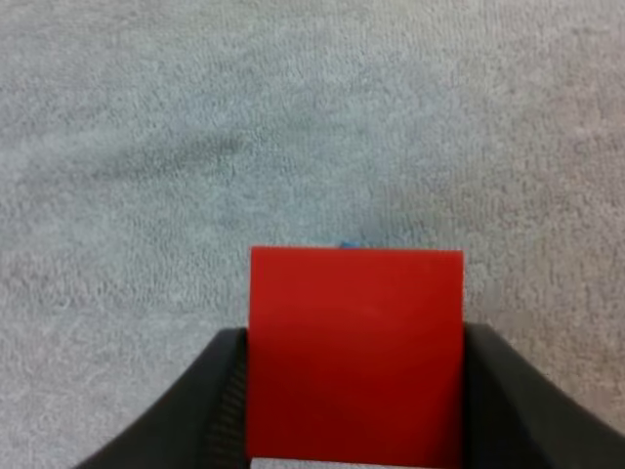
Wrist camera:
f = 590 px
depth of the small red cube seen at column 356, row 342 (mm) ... 119
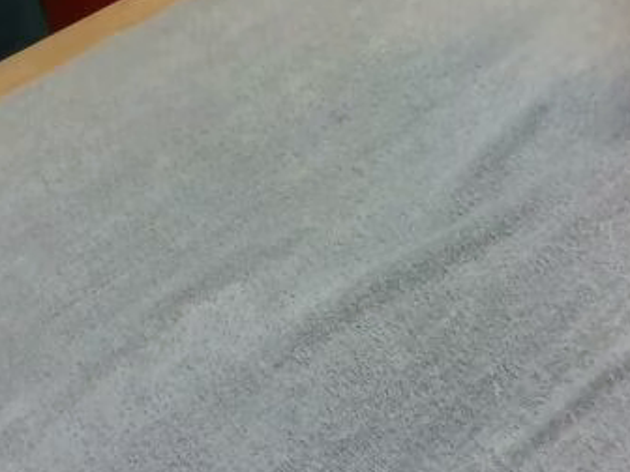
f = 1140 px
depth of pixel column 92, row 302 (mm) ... 619
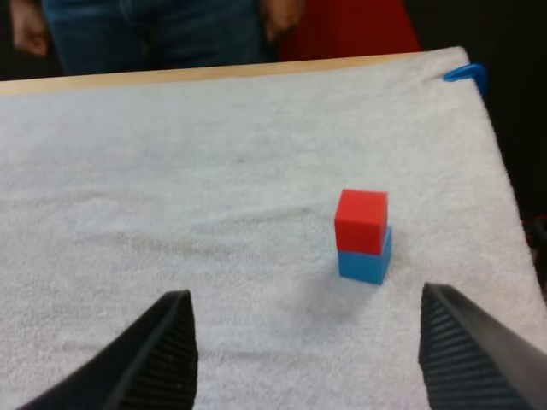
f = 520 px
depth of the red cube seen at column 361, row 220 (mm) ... 425
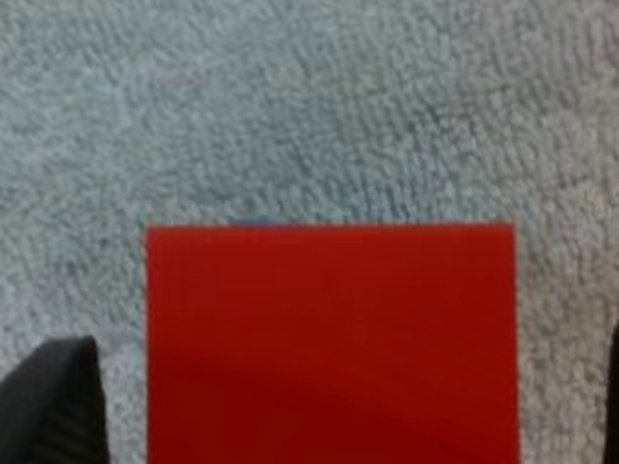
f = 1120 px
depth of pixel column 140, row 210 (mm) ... 199
